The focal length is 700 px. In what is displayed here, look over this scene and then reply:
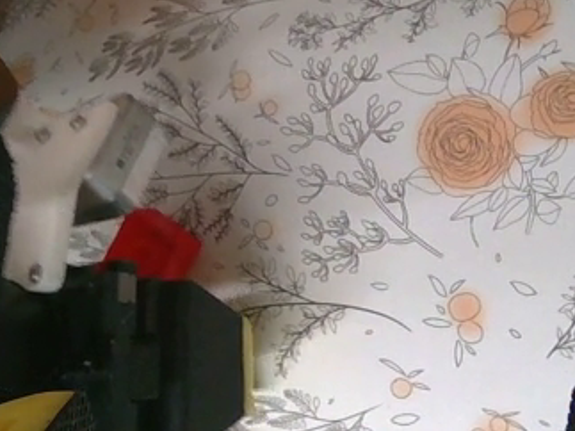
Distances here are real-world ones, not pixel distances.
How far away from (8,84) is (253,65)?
17.5cm

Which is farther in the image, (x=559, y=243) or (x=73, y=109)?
(x=73, y=109)

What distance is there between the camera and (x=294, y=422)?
30.7 centimetres

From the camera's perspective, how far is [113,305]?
21.3cm

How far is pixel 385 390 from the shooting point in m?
0.290

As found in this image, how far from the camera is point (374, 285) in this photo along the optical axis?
0.292 meters

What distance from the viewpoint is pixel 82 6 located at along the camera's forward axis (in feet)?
1.178

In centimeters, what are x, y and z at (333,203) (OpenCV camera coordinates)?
(2.0, -0.5, 30.0)

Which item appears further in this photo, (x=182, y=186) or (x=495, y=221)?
(x=182, y=186)

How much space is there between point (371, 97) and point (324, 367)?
4.60 inches

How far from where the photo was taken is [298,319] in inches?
12.08

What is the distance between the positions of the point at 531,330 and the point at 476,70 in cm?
10.4

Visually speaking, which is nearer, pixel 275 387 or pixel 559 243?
pixel 559 243

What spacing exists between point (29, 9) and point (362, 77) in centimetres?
19.6

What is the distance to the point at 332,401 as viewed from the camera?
0.300 metres

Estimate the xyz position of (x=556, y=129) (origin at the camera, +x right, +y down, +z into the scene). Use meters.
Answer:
(0.104, -0.033, 0.262)

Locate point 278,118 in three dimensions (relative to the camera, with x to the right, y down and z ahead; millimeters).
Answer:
(-4, -44, 311)

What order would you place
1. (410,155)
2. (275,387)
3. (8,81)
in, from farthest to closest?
(275,387) > (410,155) > (8,81)

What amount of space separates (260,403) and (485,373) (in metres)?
0.100

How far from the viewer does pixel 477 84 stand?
10.80 inches

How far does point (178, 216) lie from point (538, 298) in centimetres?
16.5

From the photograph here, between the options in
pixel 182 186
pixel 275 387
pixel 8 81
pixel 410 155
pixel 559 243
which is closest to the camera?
pixel 8 81

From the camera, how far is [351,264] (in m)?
0.297
